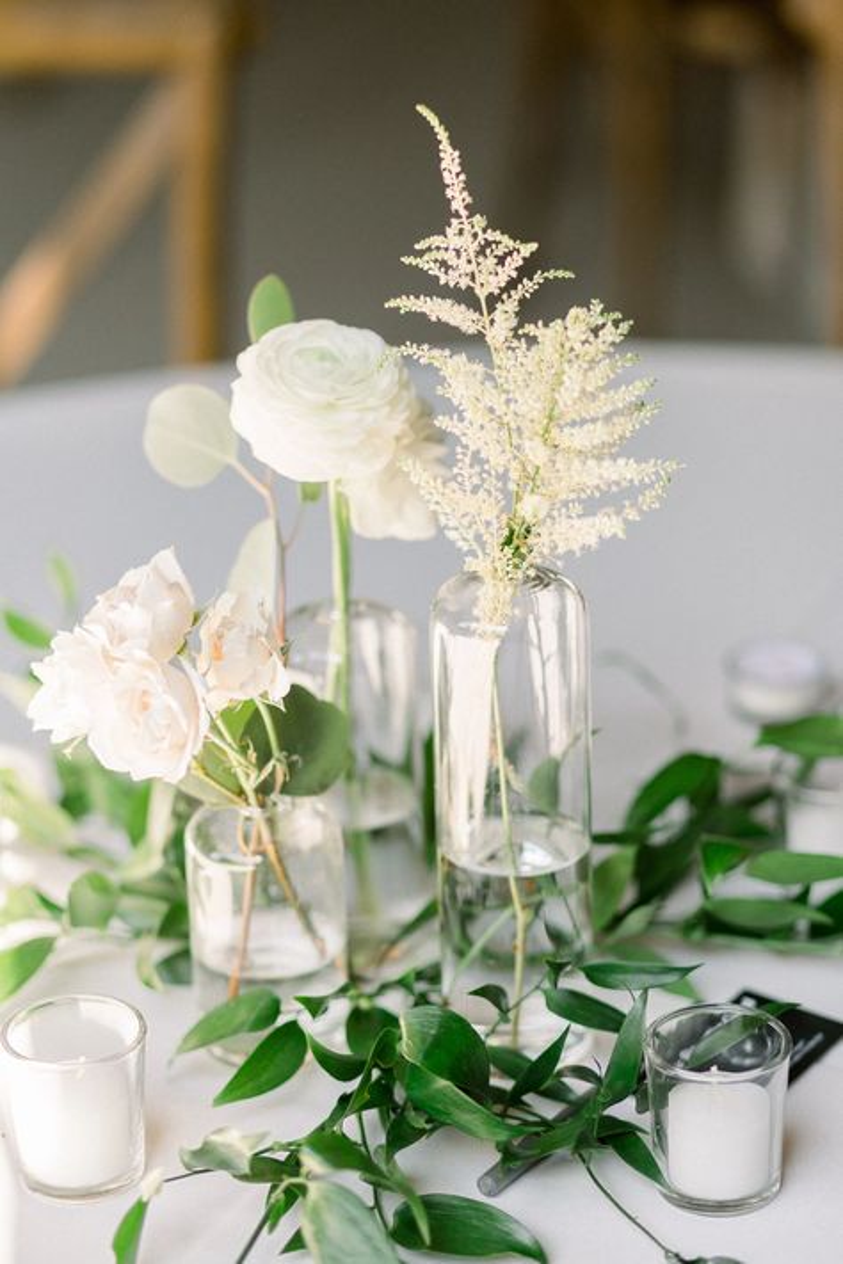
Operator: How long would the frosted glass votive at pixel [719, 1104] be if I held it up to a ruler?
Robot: The length of the frosted glass votive at pixel [719, 1104] is about 0.075 metres.
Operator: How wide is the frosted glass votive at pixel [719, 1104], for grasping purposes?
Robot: To grasp the frosted glass votive at pixel [719, 1104], the gripper must open about 0.047 metres.
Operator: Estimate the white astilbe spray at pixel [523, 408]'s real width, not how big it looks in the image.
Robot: A gripper closing on the white astilbe spray at pixel [523, 408] needs an opening of about 0.090 metres.
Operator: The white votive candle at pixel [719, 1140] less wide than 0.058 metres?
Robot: Yes.
